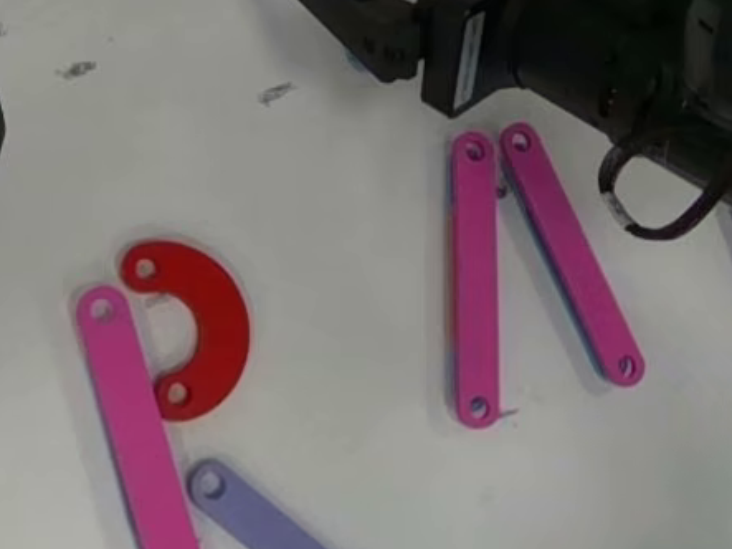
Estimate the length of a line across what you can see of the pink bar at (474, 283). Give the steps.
Actual size ≈ 13.1 cm
Endpoints: (472, 131), (476, 427)
Size in pixels = sqrt((476 - 472)^2 + (427 - 131)^2) = 296 px
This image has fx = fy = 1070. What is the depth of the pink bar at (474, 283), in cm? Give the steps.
Distance from the camera = focal length * actual size / size in pixels = 1070 * 13.1 / 296 = 47.4 cm
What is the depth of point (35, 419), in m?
0.398
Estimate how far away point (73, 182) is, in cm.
42.6
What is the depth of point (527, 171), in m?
0.491
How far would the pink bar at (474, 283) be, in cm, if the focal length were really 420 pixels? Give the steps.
Distance from the camera = focal length * actual size / size in pixels = 420 * 13.1 / 296 = 18.6 cm
